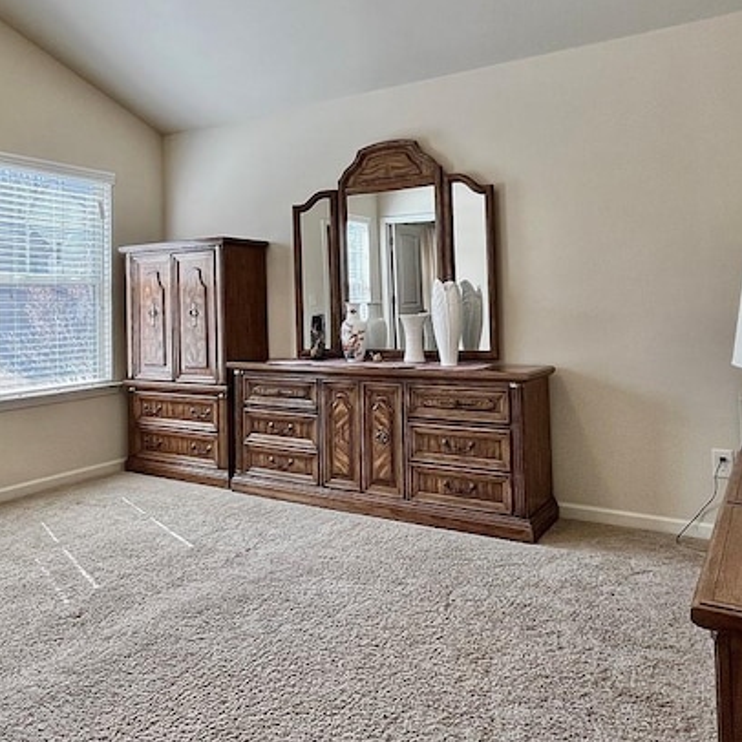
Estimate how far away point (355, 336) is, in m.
3.951
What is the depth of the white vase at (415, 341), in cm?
372.3
